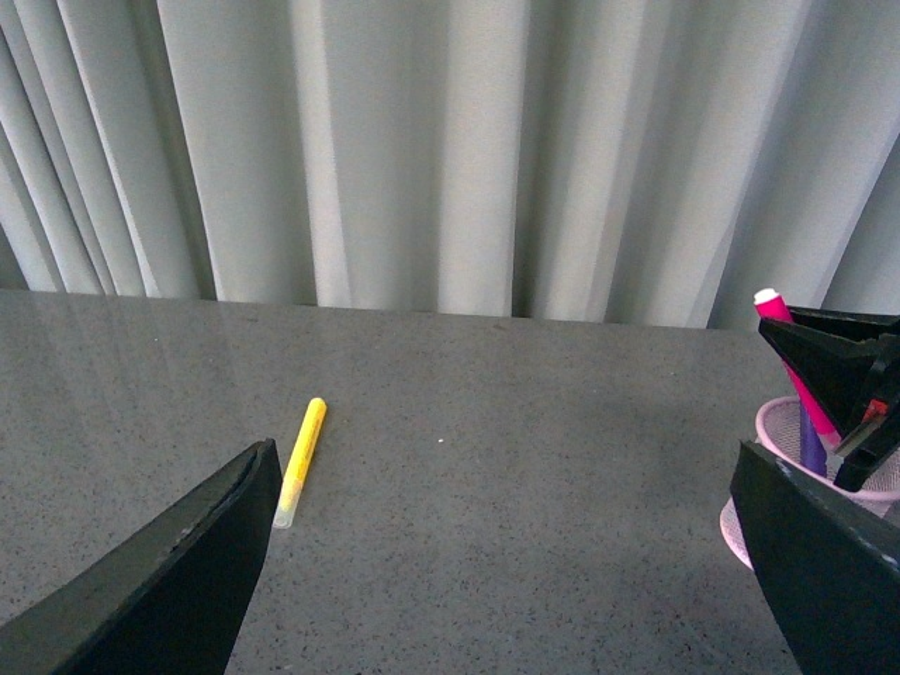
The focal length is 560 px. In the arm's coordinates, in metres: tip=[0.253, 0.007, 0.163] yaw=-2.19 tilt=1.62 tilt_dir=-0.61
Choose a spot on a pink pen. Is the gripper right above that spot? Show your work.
Pink pen: at (769, 303)
Where the gripper would land: below the picture
Error right in the picture ~ 0.175 m
Error up in the picture ~ 0.214 m
Picture right, in the arm's axes = (cos(yaw), sin(yaw)) = (cos(-2.19), sin(-2.19)) = (-0.580, -0.814)
Picture up, in the arm's axes = (-sin(yaw), cos(yaw)) = (0.814, -0.580)
Move = error right * picture right + error up * picture up = 0.175 * (-0.580, -0.814) + 0.214 * (0.814, -0.580) = (0.073, -0.267) m
New position = tip + move = (0.253, 0.007) + (0.073, -0.267) = (0.326, -0.260) m
Distance to move = sqrt(0.073**2 + (-0.267)**2) = 0.277 m
Lined up (within 0.02 m)? 0.277 >= 0.02, so no
